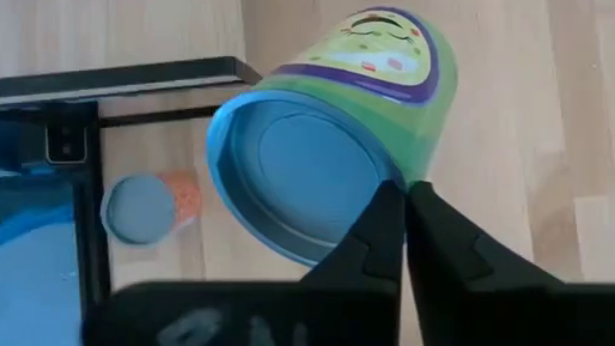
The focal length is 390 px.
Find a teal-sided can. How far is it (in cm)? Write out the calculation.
Location: (287, 157)
Opposite edges: (233, 213), (446, 43)
Span in pixels = sqrt((446 - 233)^2 + (213 - 43)^2) = 273 px
Physical span: about 9.9 cm
Distance = focal length * physical span / span in pixels = 390 * 9.9 / 273 = 14.1 cm
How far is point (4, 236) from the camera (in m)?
0.39
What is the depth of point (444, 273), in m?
0.07
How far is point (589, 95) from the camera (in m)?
0.40
